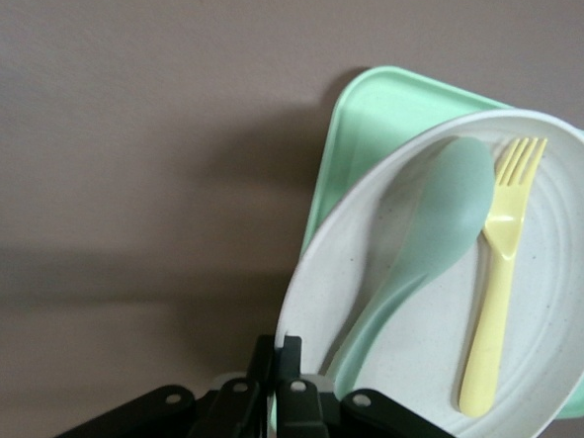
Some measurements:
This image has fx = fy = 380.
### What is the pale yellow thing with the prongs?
It is a fork.

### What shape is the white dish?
It is round, with a raised rim.

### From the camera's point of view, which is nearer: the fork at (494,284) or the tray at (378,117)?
the fork

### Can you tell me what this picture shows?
A black gripper reaches toward a white plate holding a muted green spoon and a yellow fork, with a mint green tray underneath, all on a plain brownish-grey surface.

